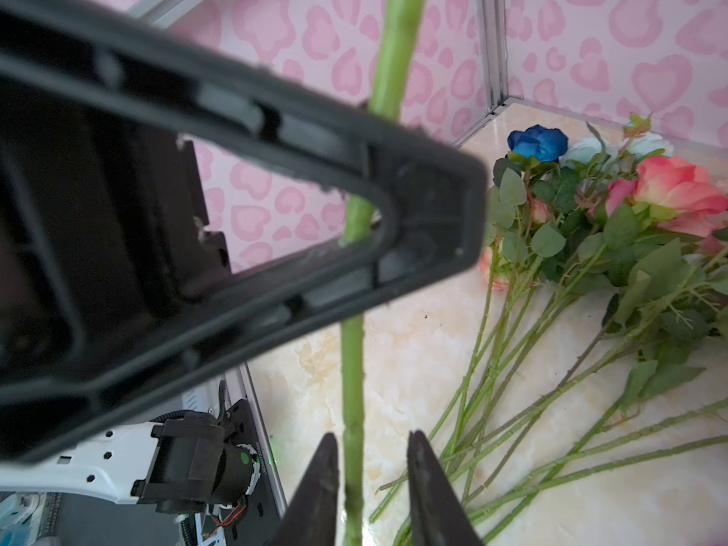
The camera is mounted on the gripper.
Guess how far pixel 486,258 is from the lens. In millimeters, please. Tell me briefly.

The distance between the lens and pixel 486,258 is 408 millimetres.

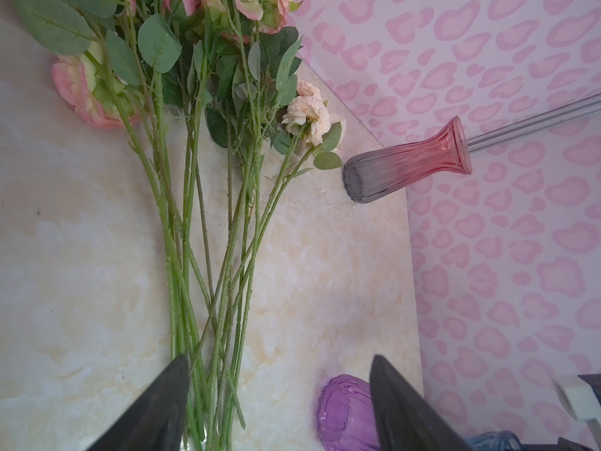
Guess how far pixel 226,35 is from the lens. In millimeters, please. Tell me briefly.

The distance between the lens and pixel 226,35 is 299 millimetres.

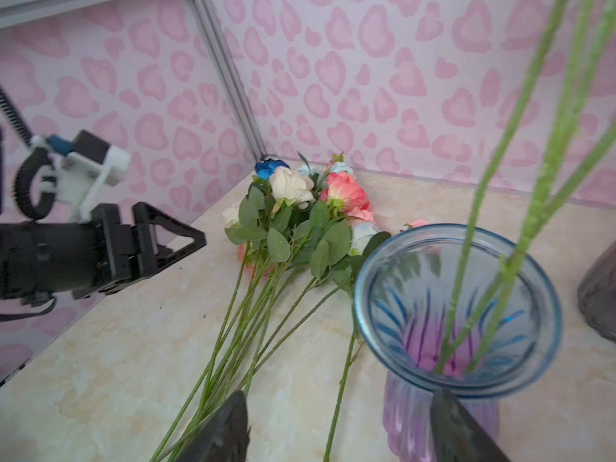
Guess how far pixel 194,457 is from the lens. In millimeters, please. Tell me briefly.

The distance between the lens and pixel 194,457 is 68 millimetres.

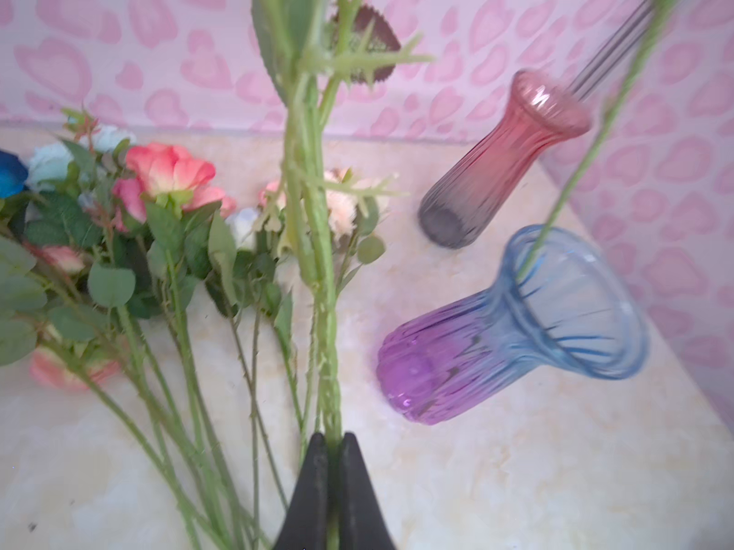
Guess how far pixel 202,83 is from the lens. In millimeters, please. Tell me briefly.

The distance between the lens and pixel 202,83 is 420 millimetres.

